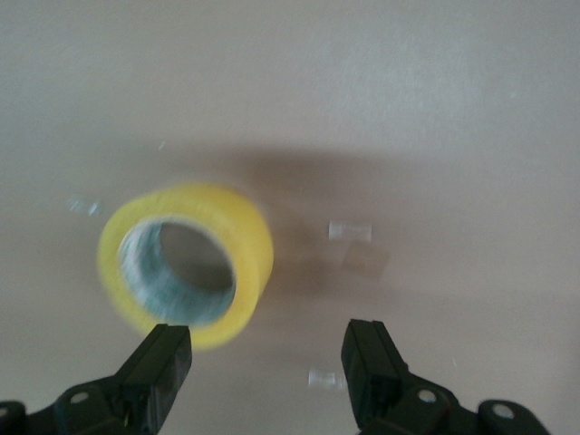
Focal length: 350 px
Are the camera and the tape at (186, 263) separated by more than 70 cm? Return a boolean.
False
What depth would a depth sensor at the camera report for pixel (425, 391), in cm?
I'd estimate 10.1 cm.
What's the spatial distance between the tape at (186, 263) and pixel (453, 291), in cm?
Best guess: 20.1 cm.
Is the camera more than 49 cm away from pixel (453, 291)? Return a boolean.
False
What is the distance between the camera and pixel (241, 69), in cm?
Around 23.2 cm.
From pixel (241, 69), how far is pixel (45, 121), in cm?
15.6 cm
What's the camera's distance to pixel (122, 69), in cm?
It's roughly 24.3 cm from the lens.
